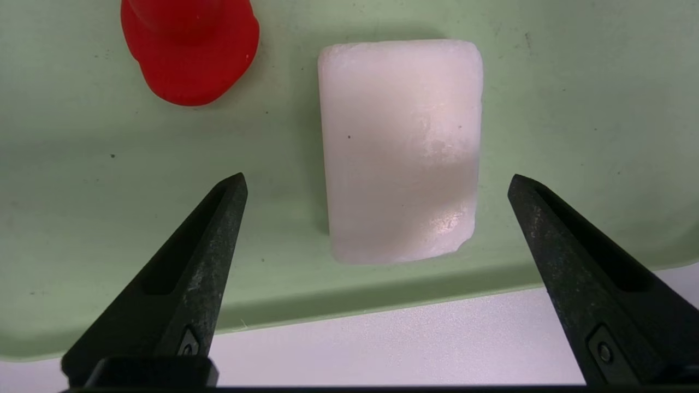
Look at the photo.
**Question:** I'm curious how long the white soap bar is. Report lengths in centimetres.
**Answer:** Around 8 cm

**Question:** Measured side to side, is the white soap bar larger than 3.5 cm?
**Answer:** Yes

